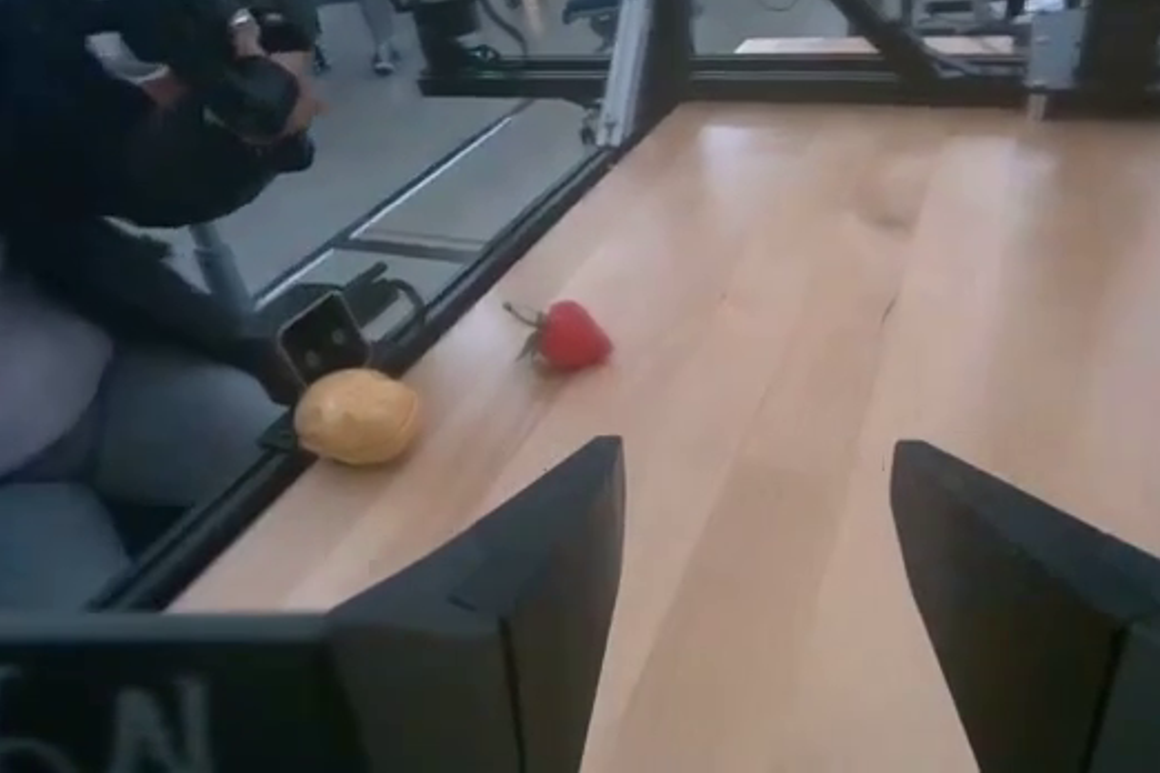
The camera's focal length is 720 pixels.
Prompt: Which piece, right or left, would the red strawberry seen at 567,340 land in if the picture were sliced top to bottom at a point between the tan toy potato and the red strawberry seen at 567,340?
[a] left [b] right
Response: b

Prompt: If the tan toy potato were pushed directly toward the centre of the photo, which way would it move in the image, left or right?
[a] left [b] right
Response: b

